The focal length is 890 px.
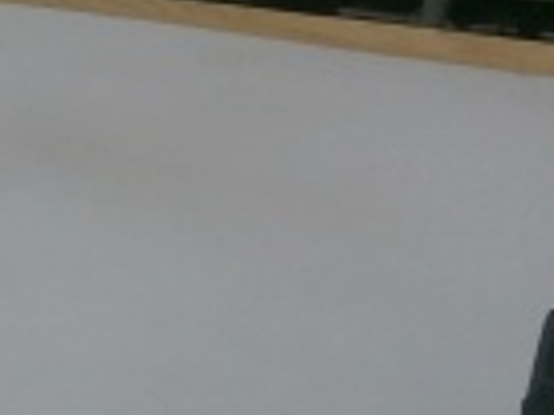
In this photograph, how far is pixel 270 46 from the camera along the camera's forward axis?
17.69 inches

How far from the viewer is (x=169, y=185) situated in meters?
0.329

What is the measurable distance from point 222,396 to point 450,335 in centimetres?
7.0

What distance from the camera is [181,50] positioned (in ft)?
1.441

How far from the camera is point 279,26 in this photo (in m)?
0.535

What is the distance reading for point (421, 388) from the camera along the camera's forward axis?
0.247 m

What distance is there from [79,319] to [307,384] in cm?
6.9

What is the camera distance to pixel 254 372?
0.246 metres

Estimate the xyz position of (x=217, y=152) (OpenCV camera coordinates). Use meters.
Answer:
(-0.024, -0.021, 0.352)

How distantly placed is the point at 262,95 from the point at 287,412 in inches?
7.75

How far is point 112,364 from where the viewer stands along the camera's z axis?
24.1 cm

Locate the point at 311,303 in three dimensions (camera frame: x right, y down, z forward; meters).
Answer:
(0.009, 0.029, 0.275)

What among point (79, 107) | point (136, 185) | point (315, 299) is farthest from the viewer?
point (79, 107)

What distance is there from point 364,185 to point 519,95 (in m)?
0.107

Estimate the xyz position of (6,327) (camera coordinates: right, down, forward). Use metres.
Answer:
(-0.079, 0.035, 0.250)

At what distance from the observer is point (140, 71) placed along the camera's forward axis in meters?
0.418

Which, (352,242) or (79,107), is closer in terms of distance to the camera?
(352,242)

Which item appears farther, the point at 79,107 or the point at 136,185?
the point at 79,107

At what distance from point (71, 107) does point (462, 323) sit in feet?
0.632

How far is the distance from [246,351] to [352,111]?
0.542ft

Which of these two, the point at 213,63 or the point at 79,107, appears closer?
the point at 79,107

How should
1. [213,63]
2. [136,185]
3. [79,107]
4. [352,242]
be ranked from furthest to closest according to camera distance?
[213,63], [79,107], [136,185], [352,242]

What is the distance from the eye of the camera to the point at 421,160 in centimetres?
35.8
